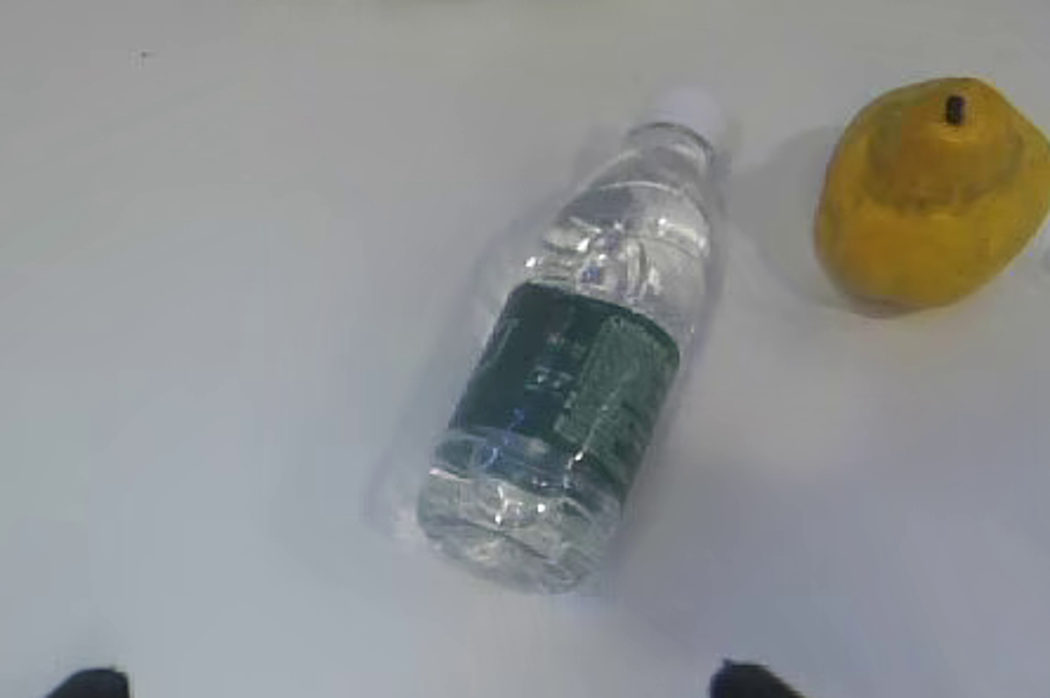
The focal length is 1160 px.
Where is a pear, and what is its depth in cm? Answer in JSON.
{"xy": [935, 194], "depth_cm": 35.0}
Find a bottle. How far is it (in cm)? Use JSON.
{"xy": [569, 369], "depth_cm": 34.4}
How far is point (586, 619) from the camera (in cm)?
37.4
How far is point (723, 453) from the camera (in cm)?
39.1
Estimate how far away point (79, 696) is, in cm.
11.0
